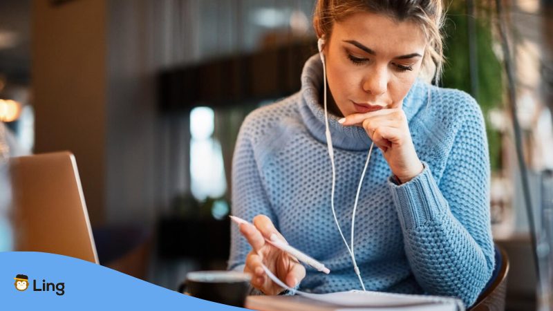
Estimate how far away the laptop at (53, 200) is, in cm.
88.3
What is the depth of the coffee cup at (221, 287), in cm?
69.9
